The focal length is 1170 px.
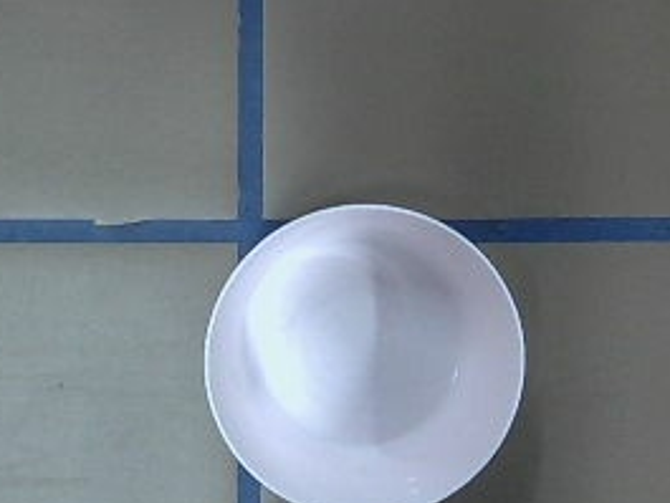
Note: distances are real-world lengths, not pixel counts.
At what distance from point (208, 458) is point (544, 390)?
141 mm

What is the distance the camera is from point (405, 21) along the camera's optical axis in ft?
1.544

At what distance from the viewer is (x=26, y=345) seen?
0.476m

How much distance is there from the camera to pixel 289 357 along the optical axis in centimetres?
47.6

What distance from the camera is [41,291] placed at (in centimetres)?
47.4

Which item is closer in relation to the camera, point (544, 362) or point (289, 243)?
point (289, 243)

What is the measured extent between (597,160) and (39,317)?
0.235 meters

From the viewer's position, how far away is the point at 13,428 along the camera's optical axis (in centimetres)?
47.8

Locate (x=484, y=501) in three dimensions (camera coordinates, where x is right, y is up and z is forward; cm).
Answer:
(6.1, -10.4, 49.0)

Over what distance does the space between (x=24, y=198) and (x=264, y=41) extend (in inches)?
4.58

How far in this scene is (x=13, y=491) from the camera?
18.93 inches

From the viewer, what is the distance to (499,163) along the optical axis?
1.565 feet

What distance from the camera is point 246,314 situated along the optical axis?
0.466 metres

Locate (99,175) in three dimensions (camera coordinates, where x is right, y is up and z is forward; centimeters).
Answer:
(-9.5, 3.1, 47.1)

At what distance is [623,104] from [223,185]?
163 millimetres

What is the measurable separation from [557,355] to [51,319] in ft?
0.680

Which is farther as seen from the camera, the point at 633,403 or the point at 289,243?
the point at 633,403

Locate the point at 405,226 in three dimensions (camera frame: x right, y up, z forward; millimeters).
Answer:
(26, 9, 444)

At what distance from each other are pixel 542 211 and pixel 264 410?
138 millimetres

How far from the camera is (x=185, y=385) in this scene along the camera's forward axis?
0.480 meters

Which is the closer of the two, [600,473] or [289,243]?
[289,243]
